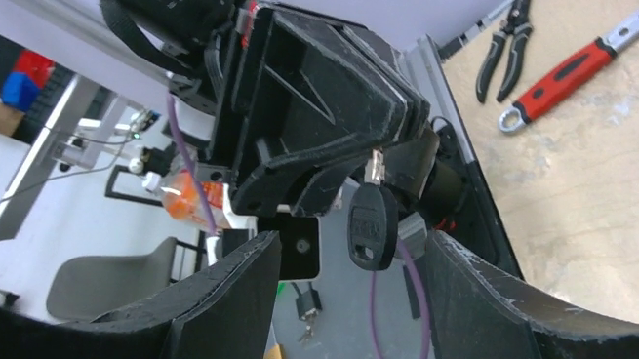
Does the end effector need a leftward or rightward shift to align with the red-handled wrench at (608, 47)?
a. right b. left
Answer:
a.
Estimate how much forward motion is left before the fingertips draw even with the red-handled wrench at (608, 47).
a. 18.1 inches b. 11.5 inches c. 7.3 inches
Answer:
b.
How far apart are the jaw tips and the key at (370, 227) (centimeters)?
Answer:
1.2 centimeters
